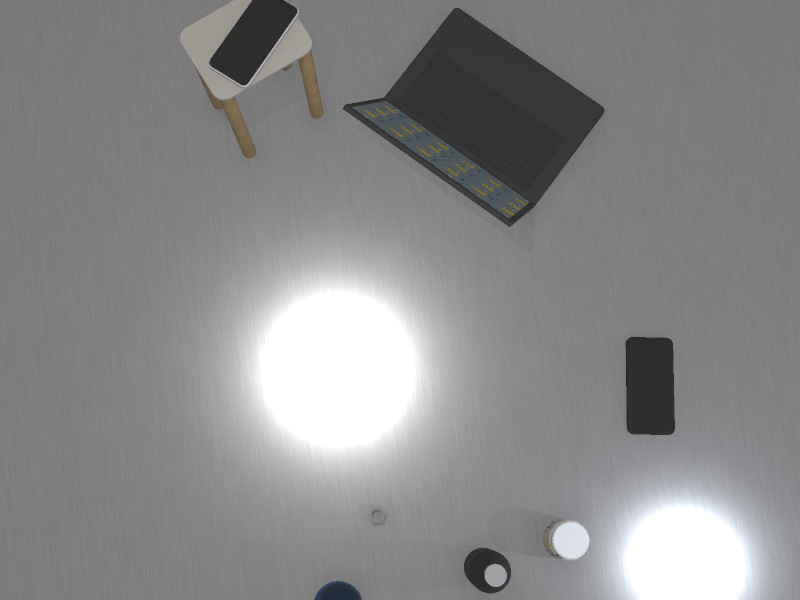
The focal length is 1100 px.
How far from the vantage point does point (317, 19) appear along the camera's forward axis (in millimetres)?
1895

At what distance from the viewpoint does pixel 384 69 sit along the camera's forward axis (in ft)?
6.163

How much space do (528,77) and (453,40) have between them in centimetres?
14.2

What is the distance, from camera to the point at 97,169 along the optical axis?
1.844m

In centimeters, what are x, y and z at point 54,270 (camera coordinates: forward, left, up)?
(181.2, 56.7, 4.8)

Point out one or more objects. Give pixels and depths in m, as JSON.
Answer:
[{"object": "jar", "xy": [566, 539], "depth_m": 1.636}]

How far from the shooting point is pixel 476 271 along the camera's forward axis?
1812 millimetres

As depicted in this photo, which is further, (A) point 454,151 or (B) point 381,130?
(A) point 454,151

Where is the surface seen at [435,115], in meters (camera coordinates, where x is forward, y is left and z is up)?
(1.849, -0.059, 0.309)

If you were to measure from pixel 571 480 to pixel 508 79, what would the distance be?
0.673 m

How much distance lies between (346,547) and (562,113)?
79.5 centimetres

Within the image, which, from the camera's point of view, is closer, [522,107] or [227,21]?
[227,21]

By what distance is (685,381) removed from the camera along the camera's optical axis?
69.99 inches

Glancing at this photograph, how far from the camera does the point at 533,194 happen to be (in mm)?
1824

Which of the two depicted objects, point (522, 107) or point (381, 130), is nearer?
point (381, 130)

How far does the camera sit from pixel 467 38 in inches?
73.87

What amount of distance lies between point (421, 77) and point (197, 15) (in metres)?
0.402

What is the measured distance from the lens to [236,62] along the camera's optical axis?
158.3 centimetres
